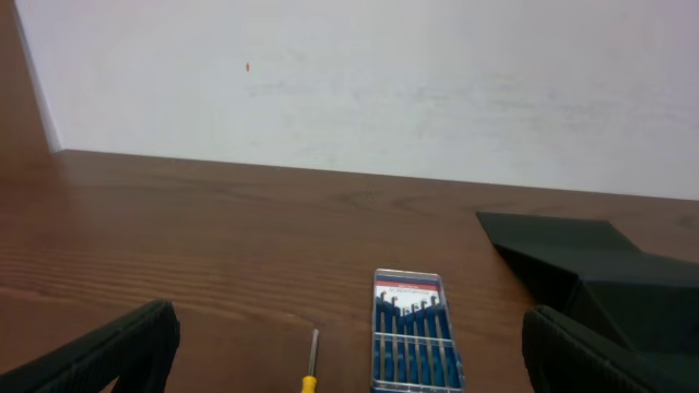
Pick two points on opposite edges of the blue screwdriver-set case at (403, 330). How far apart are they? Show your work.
Actual size: about 7.1 cm
Endpoints: (372, 330), (451, 330)
Apparent size = 451 - 372 = 79 px
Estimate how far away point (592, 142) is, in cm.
57.1
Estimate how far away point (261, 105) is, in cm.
59.1
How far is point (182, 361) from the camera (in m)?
0.28
